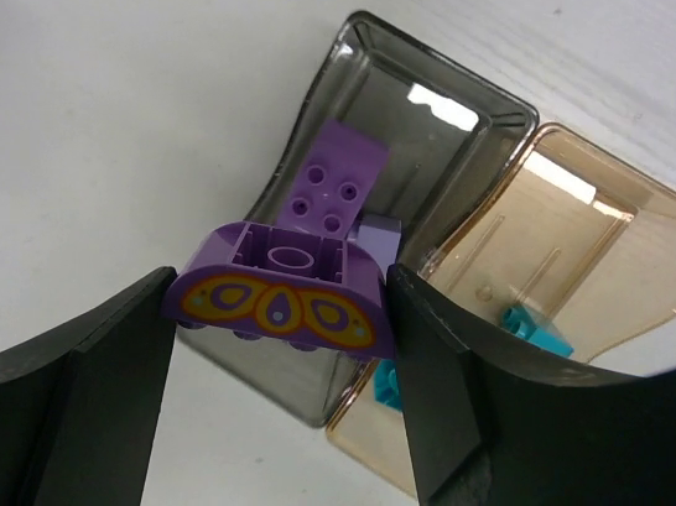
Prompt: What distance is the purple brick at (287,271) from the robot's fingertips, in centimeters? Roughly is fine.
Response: 2 cm

